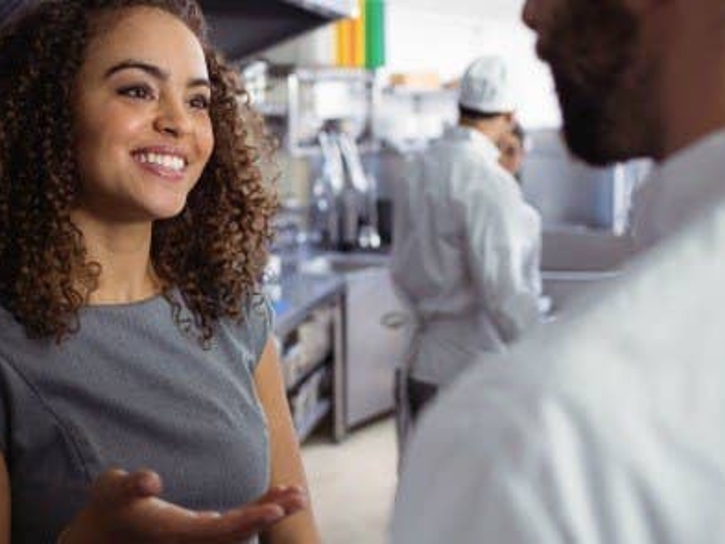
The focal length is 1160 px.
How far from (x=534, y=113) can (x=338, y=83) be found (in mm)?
3320

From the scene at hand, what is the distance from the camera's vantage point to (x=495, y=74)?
3.55m

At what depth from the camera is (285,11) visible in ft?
9.00

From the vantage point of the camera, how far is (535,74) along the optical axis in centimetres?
898

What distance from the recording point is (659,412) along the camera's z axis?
0.66 m

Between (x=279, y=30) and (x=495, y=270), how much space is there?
883 millimetres

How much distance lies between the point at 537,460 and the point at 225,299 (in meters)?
0.90

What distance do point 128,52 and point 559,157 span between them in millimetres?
4476

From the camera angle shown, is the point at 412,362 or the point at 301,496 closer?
the point at 301,496

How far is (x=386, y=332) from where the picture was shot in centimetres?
526

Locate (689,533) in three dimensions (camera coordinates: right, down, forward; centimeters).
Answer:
(18, 15, 67)

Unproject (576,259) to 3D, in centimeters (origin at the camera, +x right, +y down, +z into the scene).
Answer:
(92, -6, 504)

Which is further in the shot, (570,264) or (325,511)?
(570,264)

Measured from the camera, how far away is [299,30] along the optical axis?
2988 millimetres

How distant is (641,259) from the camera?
28.3 inches

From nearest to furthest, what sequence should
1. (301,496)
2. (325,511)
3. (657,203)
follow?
(657,203) < (301,496) < (325,511)

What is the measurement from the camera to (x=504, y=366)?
2.28 feet

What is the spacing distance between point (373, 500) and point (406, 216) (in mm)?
1300

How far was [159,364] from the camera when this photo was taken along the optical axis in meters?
1.37

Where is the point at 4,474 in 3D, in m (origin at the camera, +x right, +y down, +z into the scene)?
(-0.39, 0.22, 1.24)

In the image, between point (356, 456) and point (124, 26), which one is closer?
point (124, 26)

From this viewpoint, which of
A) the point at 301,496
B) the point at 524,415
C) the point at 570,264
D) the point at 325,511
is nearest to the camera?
the point at 524,415

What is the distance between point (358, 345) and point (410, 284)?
5.28 feet
